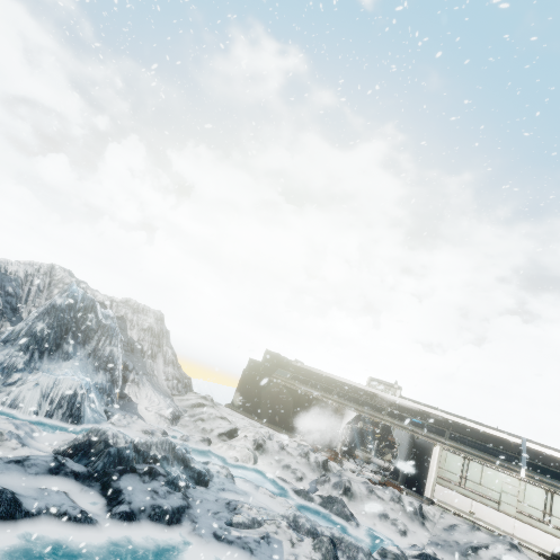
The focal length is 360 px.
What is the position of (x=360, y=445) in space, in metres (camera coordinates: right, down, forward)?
(6.60, 13.55, 30.55)

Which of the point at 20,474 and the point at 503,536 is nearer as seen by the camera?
the point at 20,474

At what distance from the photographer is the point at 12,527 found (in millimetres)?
7878

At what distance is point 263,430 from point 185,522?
11741mm

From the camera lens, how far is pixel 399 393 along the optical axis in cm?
2788

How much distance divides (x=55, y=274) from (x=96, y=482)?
59.2 feet

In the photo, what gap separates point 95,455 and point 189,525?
361cm

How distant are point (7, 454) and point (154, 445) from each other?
4.11 meters

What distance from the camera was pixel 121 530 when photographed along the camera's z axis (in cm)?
925

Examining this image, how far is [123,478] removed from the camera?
11038 millimetres

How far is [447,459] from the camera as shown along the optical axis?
20208 mm

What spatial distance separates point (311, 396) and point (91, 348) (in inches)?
553

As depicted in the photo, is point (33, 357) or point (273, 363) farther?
point (273, 363)

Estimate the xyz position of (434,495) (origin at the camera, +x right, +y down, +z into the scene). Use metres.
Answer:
(8.24, 11.42, 19.95)

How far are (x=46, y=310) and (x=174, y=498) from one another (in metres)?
13.9

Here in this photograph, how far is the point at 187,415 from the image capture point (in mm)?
22157

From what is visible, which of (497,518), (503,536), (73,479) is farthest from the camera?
(497,518)

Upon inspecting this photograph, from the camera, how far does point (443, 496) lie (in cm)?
1975

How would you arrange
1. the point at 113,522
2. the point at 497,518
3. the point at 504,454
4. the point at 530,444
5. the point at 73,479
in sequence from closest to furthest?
the point at 113,522, the point at 73,479, the point at 497,518, the point at 530,444, the point at 504,454

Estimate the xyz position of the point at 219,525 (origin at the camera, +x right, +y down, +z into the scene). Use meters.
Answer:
(-1.73, 6.99, 10.84)

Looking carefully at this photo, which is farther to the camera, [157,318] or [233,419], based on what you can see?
[157,318]

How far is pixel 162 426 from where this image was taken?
63.9ft

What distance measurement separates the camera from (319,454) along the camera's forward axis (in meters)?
20.9
